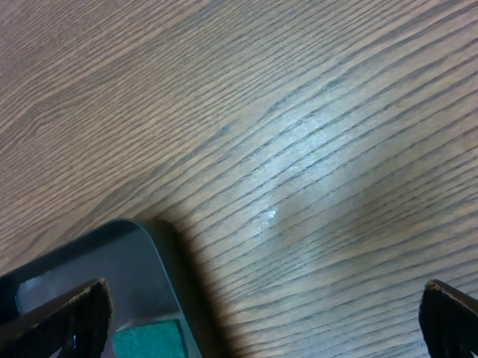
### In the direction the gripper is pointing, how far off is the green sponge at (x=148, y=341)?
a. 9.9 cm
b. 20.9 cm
a

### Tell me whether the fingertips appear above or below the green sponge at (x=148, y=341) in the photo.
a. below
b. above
b

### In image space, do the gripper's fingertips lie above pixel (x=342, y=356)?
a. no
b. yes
b

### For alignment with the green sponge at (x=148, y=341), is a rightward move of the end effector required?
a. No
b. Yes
a

